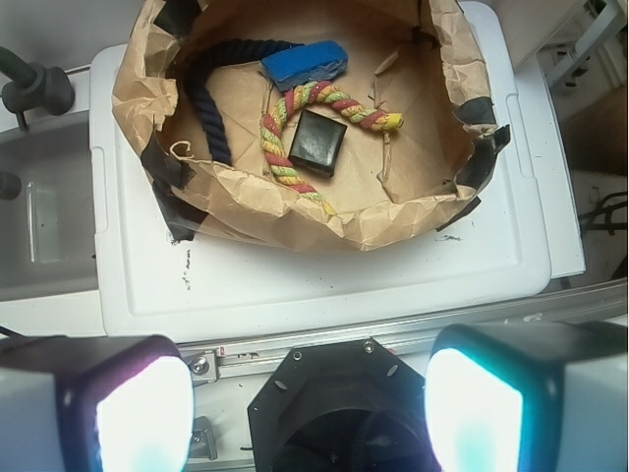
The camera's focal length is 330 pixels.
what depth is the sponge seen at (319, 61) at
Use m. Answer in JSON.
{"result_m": 0.29}

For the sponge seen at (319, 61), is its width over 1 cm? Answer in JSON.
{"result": true}

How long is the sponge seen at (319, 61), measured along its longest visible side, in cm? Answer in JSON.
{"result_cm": 7}

